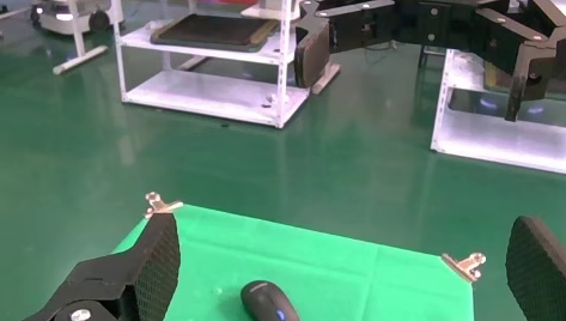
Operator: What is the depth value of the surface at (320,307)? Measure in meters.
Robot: Looks like 0.778 meters.
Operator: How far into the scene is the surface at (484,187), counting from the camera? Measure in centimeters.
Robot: About 219.6 centimeters.
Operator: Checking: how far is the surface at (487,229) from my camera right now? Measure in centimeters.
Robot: Looks like 193.9 centimeters.
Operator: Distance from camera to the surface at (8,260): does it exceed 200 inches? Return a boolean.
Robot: False
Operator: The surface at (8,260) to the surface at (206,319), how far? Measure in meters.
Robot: Straight line: 1.289 meters.
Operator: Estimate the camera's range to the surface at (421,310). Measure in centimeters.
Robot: 77.1 centimeters from the camera.
